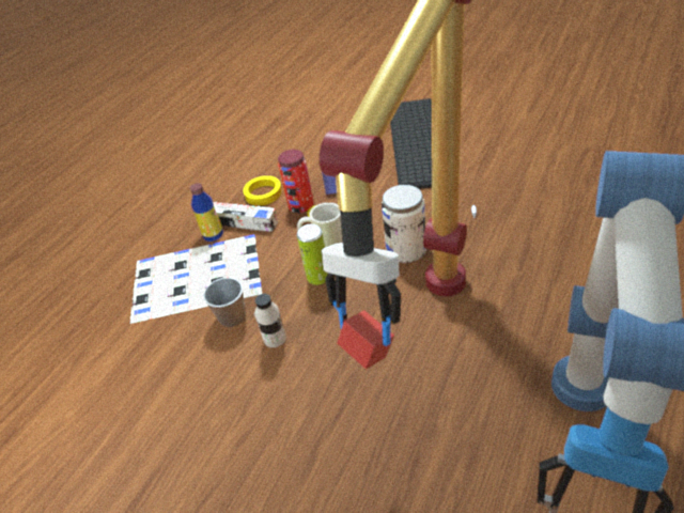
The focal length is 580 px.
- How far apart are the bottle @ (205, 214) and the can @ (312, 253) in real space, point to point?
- 0.33 m.
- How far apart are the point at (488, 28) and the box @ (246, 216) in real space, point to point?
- 1.25 m.
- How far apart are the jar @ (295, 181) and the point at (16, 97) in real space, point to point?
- 1.56 m.
